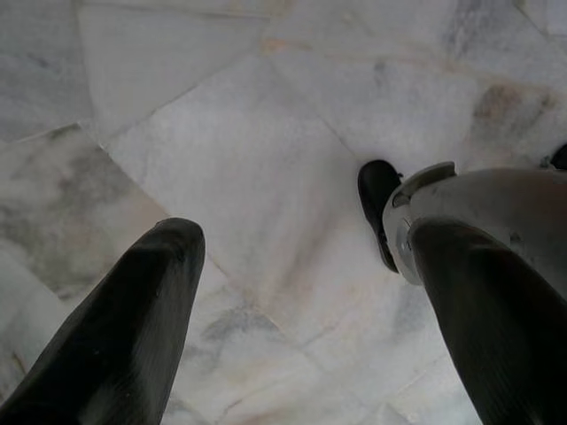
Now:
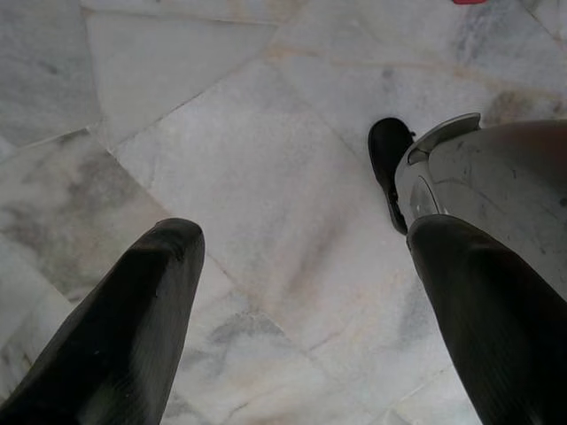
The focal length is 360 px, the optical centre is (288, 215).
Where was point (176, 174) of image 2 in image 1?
[169, 169]
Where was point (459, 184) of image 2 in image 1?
moved
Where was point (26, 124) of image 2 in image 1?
[15, 118]
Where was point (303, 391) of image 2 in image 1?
[298, 386]
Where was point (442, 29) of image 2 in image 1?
[433, 23]
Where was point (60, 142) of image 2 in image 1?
[51, 137]
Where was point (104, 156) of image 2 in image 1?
[95, 151]
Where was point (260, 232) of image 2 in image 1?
[254, 226]
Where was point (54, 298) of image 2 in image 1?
[44, 296]
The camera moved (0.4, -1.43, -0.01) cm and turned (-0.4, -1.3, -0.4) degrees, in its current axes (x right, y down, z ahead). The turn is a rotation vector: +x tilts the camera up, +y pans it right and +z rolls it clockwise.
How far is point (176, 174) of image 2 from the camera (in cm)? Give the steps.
Same point in image 1: (169, 169)
Lens distortion: small
Without the rotation = (169, 169) rotated by (0.4, 1.3, 0.4) degrees = (178, 166)
Shift in y = 166 − 174 = -8 px, too small to triangulate
Depth ≈ 62.7 cm
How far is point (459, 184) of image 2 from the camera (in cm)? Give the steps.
Same point in image 1: it moved, so can't triangulate
Depth ≈ 18.7 cm
